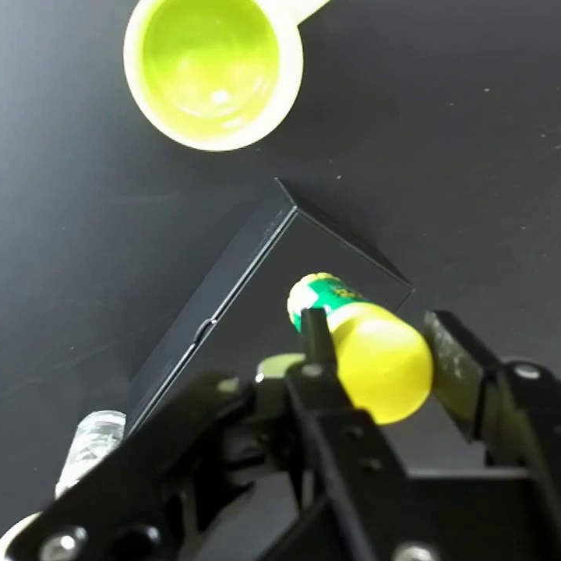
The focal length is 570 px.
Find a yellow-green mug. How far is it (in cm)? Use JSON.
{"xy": [212, 49], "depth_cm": 35.3}
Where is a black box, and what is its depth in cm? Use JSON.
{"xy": [230, 329], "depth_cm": 35.9}
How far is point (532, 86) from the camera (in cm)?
40.8
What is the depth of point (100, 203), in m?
0.392
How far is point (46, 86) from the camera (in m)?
0.359
